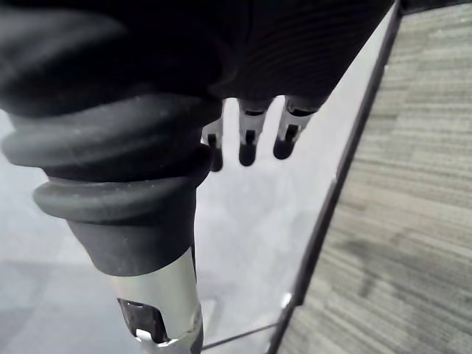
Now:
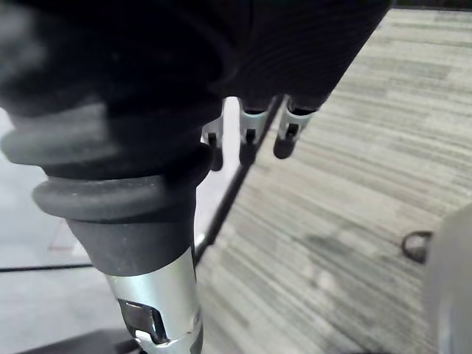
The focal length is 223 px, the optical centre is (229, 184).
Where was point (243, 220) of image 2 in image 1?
[338, 273]
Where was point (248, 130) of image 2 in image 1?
on the gripper
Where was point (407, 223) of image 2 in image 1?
out of view
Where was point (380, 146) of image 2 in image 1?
out of view
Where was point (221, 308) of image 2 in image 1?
out of view
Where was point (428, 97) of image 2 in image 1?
out of view
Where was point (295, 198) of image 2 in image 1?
[413, 243]
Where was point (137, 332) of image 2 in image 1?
on the gripper
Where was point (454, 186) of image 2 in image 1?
out of view
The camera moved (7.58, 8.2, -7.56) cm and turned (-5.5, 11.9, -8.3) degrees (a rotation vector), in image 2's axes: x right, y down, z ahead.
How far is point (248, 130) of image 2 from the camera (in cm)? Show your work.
Same point in image 1: it moves with the camera, so can't triangulate
Depth ≈ 13.6 cm
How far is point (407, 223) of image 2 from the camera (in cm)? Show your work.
Same point in image 1: out of view, so can't triangulate
Depth ≈ 45.9 cm
